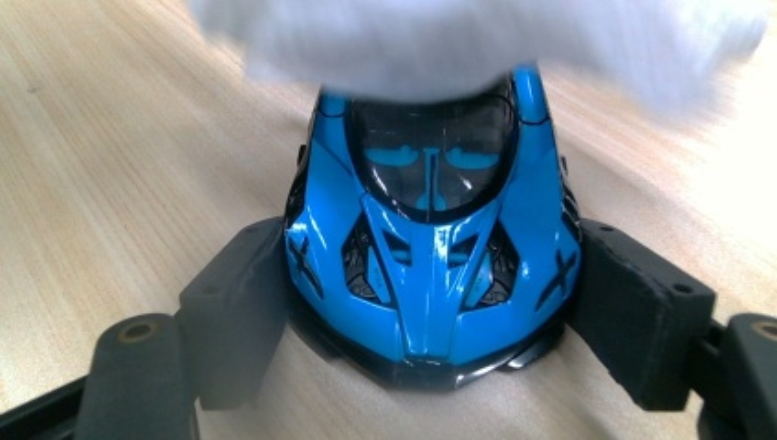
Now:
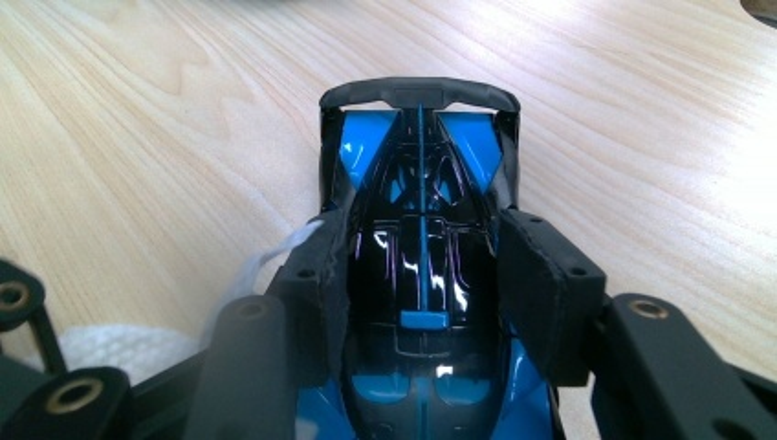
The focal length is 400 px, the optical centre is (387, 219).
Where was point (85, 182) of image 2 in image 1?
[103, 37]
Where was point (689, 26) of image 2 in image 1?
out of view
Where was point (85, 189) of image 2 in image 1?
[104, 43]
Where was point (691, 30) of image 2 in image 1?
out of view
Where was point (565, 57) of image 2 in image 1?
out of view
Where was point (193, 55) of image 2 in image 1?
out of view
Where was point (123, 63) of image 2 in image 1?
out of view
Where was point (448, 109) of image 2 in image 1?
out of view
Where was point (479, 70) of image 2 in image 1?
out of view
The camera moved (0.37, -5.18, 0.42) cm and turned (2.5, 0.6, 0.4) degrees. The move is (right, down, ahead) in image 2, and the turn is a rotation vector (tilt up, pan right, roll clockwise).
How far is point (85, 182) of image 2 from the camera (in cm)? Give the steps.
Match in image 1: (103, 37)
Lens distortion: small
Without the rotation = (103, 37) rotated by (-2.5, -0.6, -0.4) degrees = (101, 58)
Shift in y = 58 − 182 = -124 px
Pixels from centre = 58 − 219 = -161 px
Depth = (focal length × move down − pixels from centre × move ahead) / shift = (400 × (-5.18) − (-161) × 0.42) / (-124) = (-2072 − (-67.62)) / (-124) = -2004.38 / (-124) = 16.2 cm
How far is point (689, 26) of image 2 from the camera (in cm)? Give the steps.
Match in image 1: out of view, so can't triangulate
Depth ≈ 21.4 cm
